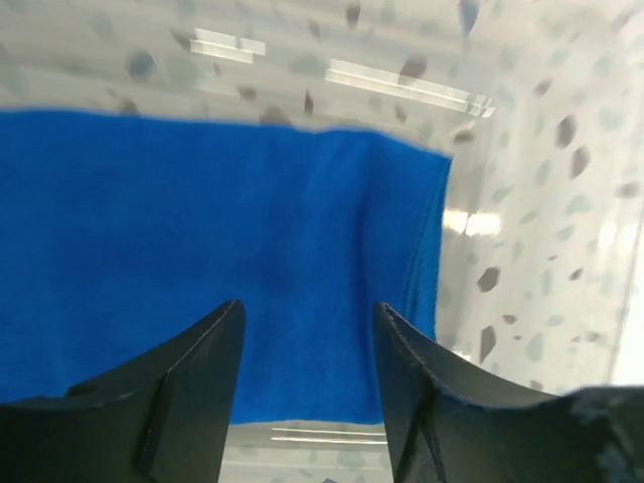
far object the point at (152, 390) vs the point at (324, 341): the point at (324, 341)
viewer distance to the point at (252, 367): 23.4 cm
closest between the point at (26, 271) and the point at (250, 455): the point at (26, 271)
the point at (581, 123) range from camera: 26.4 cm
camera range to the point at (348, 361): 24.0 cm
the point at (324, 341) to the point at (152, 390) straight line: 17.2 cm
